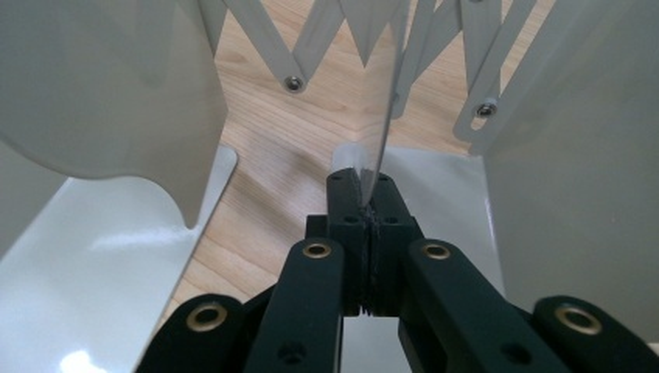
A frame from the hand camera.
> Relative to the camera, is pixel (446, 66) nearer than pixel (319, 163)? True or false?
false
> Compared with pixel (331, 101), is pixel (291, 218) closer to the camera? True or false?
true
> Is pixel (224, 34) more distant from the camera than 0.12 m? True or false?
true
